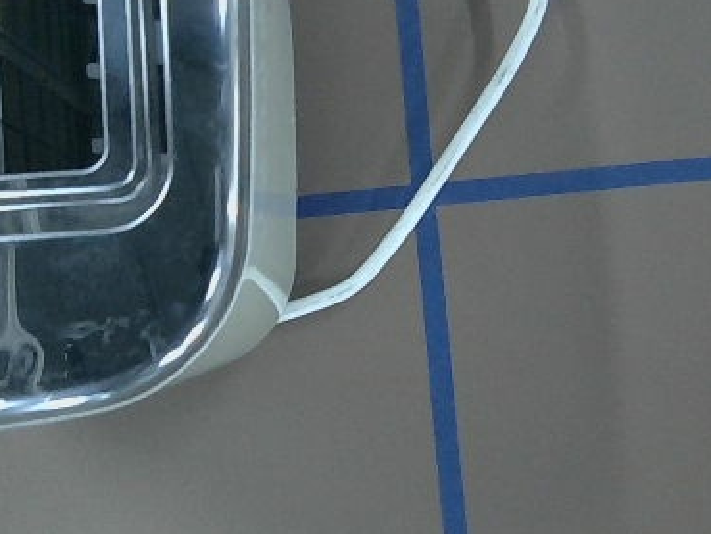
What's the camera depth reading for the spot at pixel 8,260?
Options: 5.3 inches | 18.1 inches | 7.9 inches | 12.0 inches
7.9 inches
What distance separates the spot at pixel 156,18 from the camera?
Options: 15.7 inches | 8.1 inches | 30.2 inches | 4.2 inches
8.1 inches
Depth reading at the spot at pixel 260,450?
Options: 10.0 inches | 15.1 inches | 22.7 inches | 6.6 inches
15.1 inches
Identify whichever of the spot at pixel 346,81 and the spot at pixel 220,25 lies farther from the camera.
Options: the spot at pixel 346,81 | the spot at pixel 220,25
the spot at pixel 346,81
